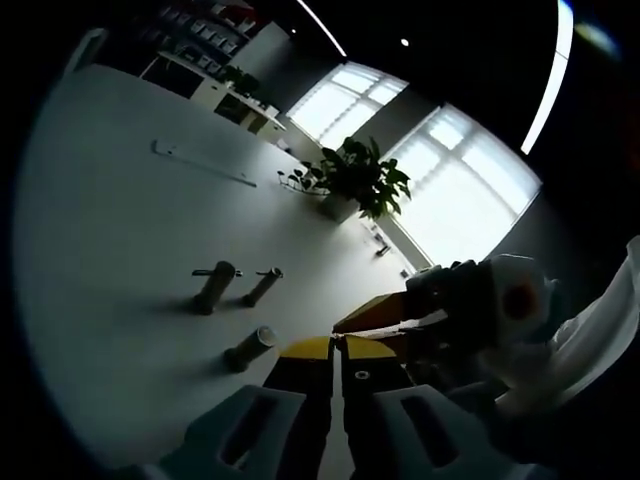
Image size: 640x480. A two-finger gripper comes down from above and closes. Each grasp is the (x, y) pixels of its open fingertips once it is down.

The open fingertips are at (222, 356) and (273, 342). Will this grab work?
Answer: No

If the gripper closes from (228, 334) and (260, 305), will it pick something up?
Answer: No

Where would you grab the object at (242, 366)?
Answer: [[238, 331], [259, 369]]

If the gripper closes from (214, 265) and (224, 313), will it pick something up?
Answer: Yes

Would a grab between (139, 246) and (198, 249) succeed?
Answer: No

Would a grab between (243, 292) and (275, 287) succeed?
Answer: Yes

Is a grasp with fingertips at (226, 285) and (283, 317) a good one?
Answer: No

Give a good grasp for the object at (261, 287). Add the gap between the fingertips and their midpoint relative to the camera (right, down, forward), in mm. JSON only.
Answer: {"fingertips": [[257, 268], [265, 308]], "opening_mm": 60, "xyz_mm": [-84, 50, 234]}

